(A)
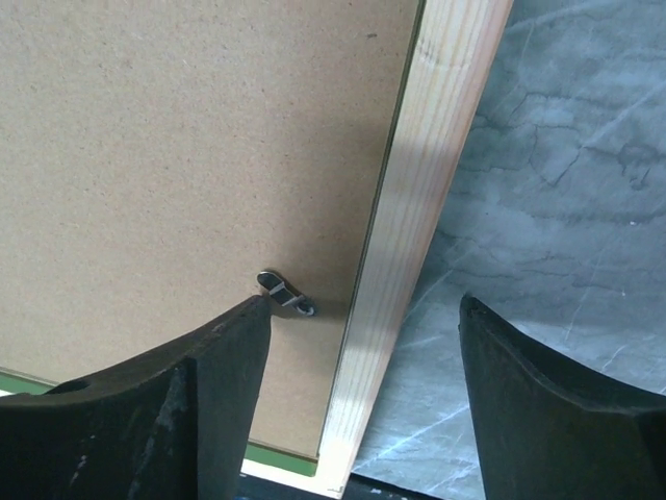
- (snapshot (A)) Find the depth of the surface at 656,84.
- roughly 94 millimeters
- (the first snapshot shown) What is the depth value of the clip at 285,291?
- roughly 149 millimeters
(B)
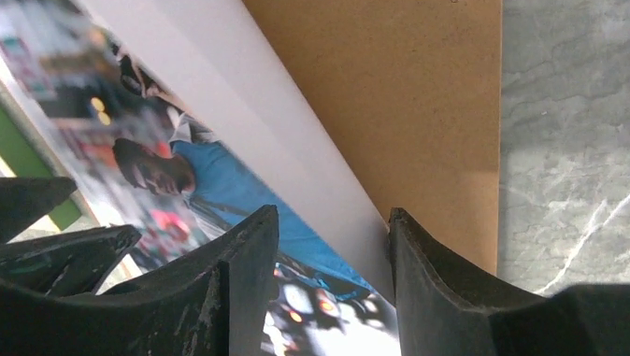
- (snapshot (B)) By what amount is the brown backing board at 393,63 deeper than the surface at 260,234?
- roughly 30 millimeters
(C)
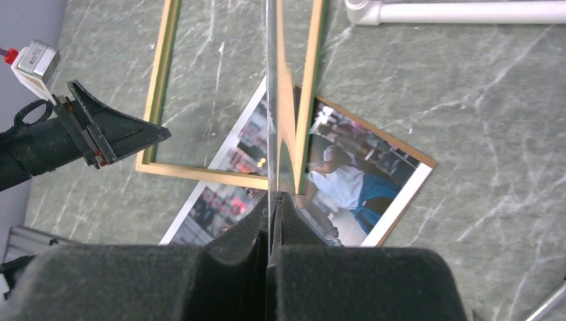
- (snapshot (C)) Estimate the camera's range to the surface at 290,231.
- roughly 89 millimeters
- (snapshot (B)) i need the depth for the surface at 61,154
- roughly 294 millimeters
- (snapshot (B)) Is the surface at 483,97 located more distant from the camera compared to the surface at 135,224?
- no
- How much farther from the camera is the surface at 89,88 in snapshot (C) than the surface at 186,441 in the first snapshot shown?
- 578 millimeters
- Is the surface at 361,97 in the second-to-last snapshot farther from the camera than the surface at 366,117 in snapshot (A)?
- yes
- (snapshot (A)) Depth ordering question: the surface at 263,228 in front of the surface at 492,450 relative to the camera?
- no
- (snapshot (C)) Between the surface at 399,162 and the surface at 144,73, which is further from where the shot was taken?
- the surface at 144,73
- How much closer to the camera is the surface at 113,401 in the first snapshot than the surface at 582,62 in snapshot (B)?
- 54 millimeters
